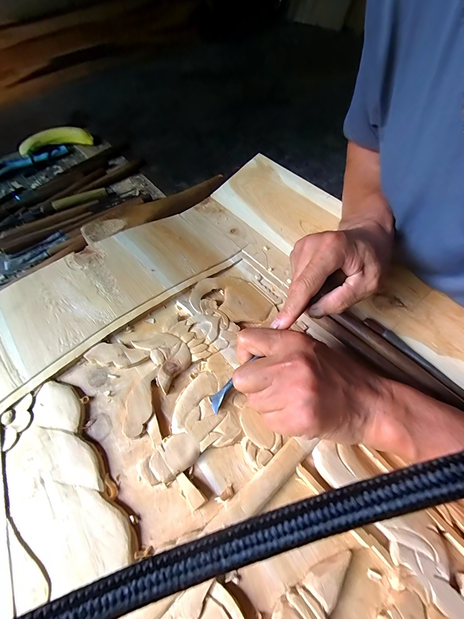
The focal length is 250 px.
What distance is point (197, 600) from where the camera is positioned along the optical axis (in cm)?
16.9

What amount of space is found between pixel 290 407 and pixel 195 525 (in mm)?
116

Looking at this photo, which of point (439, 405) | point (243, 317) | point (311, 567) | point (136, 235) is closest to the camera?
point (311, 567)

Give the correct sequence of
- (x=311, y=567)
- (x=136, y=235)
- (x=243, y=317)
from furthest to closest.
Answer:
(x=136, y=235) > (x=243, y=317) > (x=311, y=567)

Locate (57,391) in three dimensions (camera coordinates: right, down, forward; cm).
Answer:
(-16.5, 7.7, 23.8)

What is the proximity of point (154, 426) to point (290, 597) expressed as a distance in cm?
15.1

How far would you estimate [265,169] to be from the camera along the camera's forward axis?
45.8cm

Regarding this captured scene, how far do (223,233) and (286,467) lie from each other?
32.3cm

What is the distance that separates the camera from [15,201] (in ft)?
1.57

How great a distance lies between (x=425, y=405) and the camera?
213 millimetres

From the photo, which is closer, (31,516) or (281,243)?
(31,516)

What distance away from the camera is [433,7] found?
0.574 ft

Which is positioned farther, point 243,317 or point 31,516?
point 243,317

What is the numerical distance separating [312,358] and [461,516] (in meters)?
0.18

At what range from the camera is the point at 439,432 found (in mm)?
202

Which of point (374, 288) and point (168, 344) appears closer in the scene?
point (374, 288)

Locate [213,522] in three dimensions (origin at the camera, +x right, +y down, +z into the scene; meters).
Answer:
(-0.014, 0.161, 0.191)

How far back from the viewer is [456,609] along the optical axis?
173 mm

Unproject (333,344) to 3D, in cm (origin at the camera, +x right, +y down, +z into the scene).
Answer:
(12.0, 4.2, 30.0)

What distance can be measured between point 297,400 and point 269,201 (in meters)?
0.34

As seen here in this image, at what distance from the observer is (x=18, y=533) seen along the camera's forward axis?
19.1cm

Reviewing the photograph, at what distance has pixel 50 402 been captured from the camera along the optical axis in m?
0.23

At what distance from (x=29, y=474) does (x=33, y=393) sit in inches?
2.72
